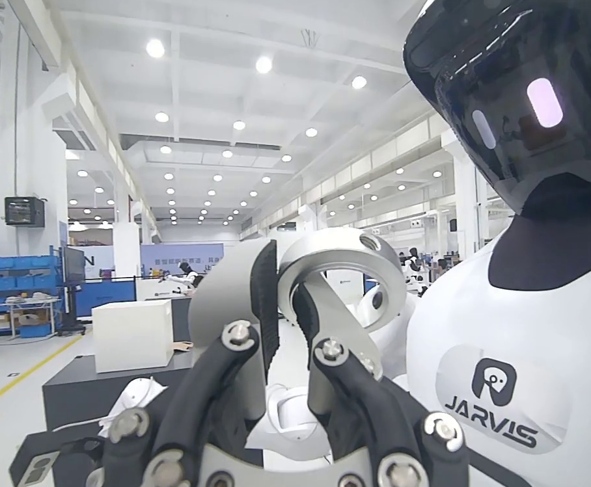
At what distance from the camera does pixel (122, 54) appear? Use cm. 470.4
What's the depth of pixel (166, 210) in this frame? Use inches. 291.8
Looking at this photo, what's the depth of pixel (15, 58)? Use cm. 416.0
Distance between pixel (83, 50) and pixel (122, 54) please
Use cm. 56.0
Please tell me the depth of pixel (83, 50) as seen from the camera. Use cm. 456.7
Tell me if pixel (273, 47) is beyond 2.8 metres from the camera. Yep.
